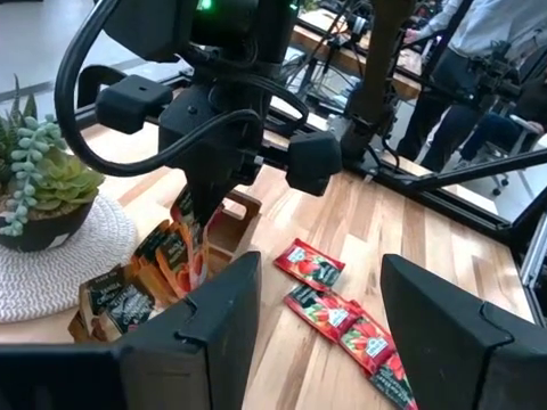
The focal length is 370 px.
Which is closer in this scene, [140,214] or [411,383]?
[411,383]

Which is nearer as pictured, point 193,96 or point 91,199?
point 193,96

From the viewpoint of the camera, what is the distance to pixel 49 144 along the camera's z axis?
33.2 centimetres

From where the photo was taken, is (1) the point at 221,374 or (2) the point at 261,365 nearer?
(1) the point at 221,374

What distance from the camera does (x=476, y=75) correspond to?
1.82m

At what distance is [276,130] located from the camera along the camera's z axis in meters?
0.73

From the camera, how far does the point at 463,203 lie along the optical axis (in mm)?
731

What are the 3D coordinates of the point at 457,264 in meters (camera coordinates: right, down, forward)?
(0.302, 0.098, 0.586)

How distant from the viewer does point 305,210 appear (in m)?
0.57

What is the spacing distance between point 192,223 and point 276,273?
0.14m

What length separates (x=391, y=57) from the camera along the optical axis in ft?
1.78

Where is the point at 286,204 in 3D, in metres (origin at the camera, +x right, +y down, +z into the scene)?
(0.021, -0.001, 0.564)

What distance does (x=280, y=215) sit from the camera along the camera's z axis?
53.8 cm

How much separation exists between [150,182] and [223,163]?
10.67 inches

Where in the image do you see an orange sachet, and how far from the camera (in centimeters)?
[180, 254], 33.6 centimeters

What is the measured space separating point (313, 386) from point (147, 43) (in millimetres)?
315

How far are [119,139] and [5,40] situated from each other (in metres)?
2.58

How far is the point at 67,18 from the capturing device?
3.06m
